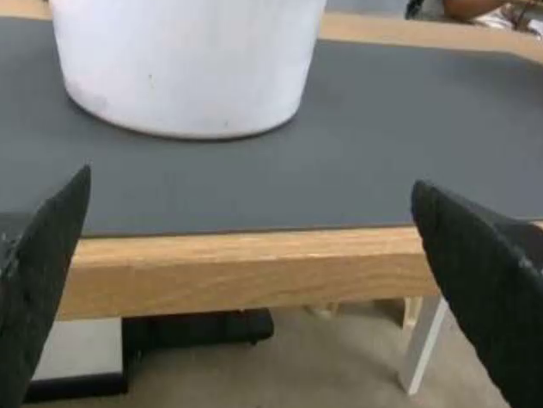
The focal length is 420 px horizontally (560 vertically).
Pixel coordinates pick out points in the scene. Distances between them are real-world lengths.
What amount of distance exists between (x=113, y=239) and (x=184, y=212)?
4.1 centimetres

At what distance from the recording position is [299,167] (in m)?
0.290

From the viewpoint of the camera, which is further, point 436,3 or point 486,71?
point 436,3

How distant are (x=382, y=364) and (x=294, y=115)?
111.0cm

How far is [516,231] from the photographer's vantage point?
0.102m

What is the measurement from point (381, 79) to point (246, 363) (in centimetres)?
88.7

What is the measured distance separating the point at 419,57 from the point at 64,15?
51.0 centimetres

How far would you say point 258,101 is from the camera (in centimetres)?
29.8

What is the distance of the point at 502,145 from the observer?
390 mm

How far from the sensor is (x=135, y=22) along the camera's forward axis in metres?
0.241

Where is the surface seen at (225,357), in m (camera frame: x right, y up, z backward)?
(-0.138, -0.338, -1.234)

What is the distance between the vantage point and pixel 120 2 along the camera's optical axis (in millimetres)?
236

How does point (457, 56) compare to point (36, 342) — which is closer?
point (36, 342)

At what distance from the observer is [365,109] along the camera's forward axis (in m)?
0.409

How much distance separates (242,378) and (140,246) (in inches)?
41.64

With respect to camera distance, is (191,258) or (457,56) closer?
(191,258)

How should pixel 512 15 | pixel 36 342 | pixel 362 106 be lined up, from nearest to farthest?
pixel 36 342 → pixel 362 106 → pixel 512 15

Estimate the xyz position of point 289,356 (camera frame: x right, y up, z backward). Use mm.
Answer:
(52, -345, -1293)

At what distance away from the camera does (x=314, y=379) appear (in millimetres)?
1245

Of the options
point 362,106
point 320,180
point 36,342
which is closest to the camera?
point 36,342

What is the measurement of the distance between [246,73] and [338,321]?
4.091 feet

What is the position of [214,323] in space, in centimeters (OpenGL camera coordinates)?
(-17.3, -26.7, -125.2)

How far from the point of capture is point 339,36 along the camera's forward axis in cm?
69.0
